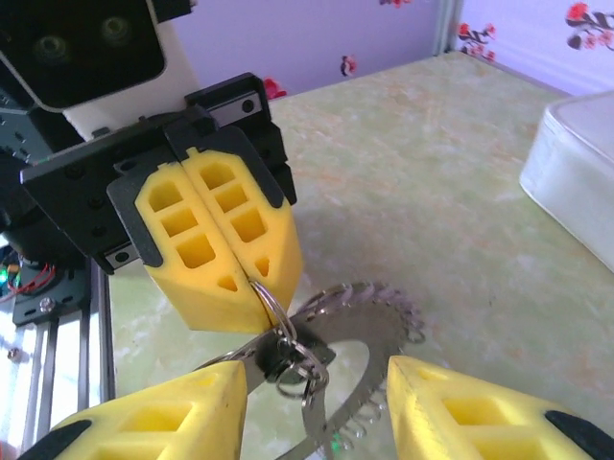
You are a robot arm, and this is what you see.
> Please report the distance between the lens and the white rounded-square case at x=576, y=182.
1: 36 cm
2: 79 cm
1
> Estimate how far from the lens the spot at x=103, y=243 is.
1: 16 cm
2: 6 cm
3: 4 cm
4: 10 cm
1
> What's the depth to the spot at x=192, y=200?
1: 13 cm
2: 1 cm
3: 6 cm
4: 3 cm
1
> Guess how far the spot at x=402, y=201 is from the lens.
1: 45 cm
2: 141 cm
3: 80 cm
1
